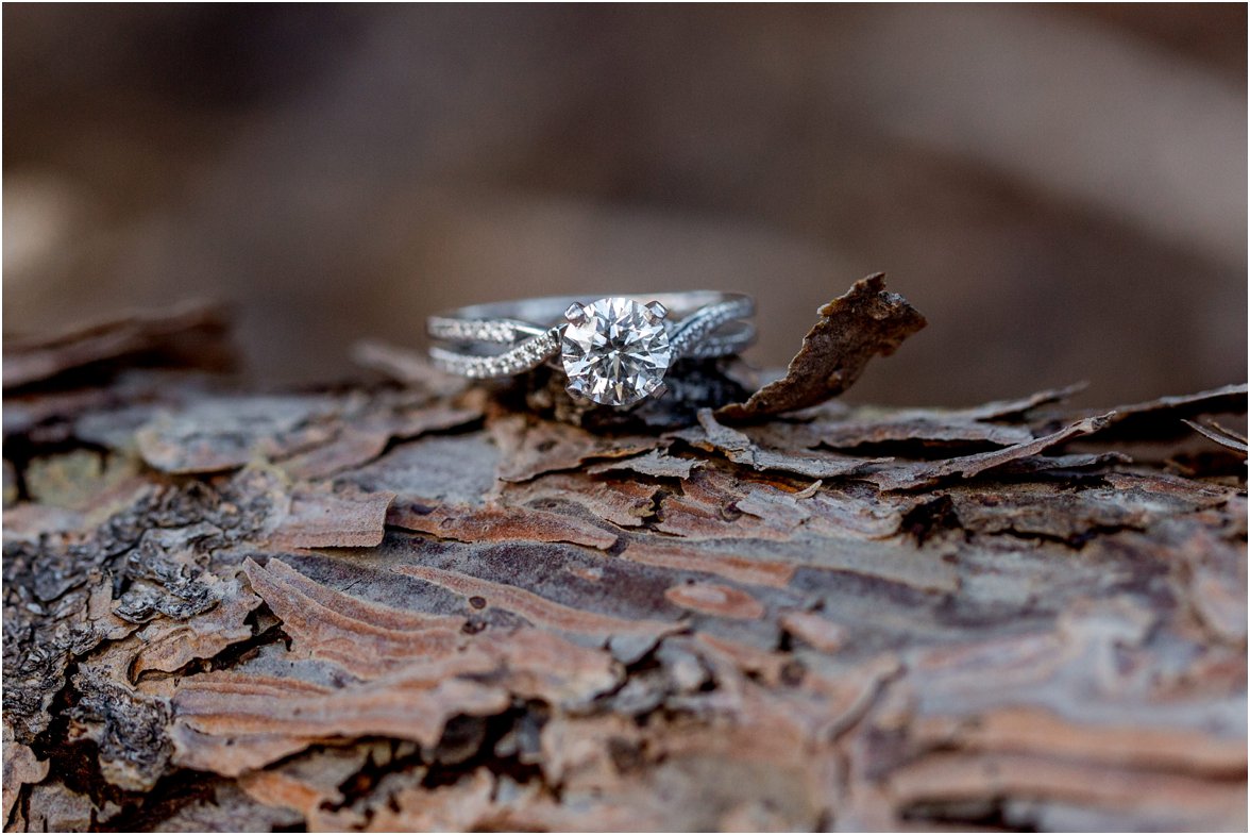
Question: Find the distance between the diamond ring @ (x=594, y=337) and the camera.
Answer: 6.4 centimetres.

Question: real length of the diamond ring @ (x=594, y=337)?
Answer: 2.0 centimetres.

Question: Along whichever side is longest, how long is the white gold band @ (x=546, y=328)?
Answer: 2.1 centimetres.

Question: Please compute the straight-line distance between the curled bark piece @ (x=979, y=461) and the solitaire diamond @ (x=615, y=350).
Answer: 2.1 centimetres.

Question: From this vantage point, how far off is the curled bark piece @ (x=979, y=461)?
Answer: 5.7 centimetres.

